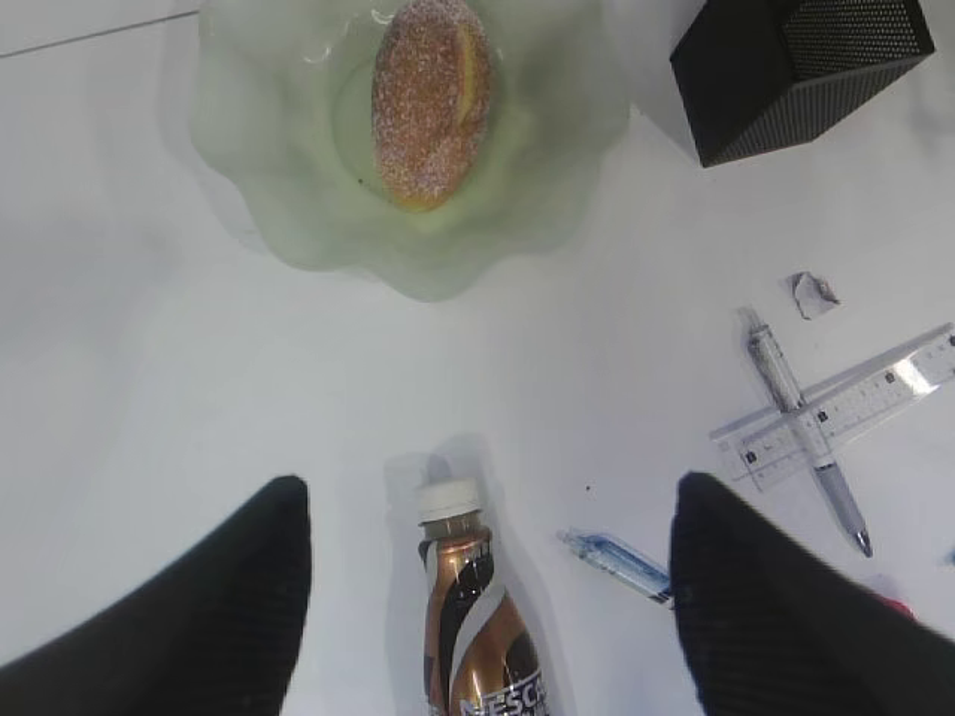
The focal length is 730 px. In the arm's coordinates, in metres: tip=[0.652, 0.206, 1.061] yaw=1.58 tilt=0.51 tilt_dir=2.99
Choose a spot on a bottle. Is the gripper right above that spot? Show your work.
Bottle: at (482, 667)
Where the gripper would land: (439, 461)
Error right in the image: about 0.020 m
Error up in the image: about -0.091 m
Image right, in the arm's axes = (cos(yaw), sin(yaw)) = (cos(1.58), sin(1.58)) = (-0.009, 1.000)
Image up, in the arm's axes = (-sin(yaw), cos(yaw)) = (-1.000, -0.009)
Move = error right * image right + error up * image up = 0.020 * (-0.009, 1.000) + (-0.091) * (-1.000, -0.009) = (0.091, 0.021) m
New position = tip + move = (0.652, 0.206) + (0.091, 0.021) = (0.743, 0.227) m
Distance to move = sqrt(0.091^2 + 0.021^2) = 0.093 m
Lined up (within 0.02 m)? 0.093 >= 0.02, so no
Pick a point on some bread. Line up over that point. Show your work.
Bread: at (433, 66)
Where the gripper would land: (439, 461)
Error right in the image: about -0.008 m
Error up in the image: about 0.193 m
Image right, in the arm's axes = (cos(yaw), sin(yaw)) = (cos(1.58), sin(1.58)) = (-0.009, 1.000)
Image up, in the arm's axes = (-sin(yaw), cos(yaw)) = (-1.000, -0.009)
Move = error right * image right + error up * image up = -0.008 * (-0.009, 1.000) + 0.193 * (-1.000, -0.009) = (-0.193, -0.010) m
New position = tip + move = (0.652, 0.206) + (-0.193, -0.010) = (0.459, 0.196) m
Distance to move = sqrt((-0.193)^2 + (-0.010)^2) = 0.193 m
Lined up already (within 0.02 m)? 0.193 >= 0.02, so no
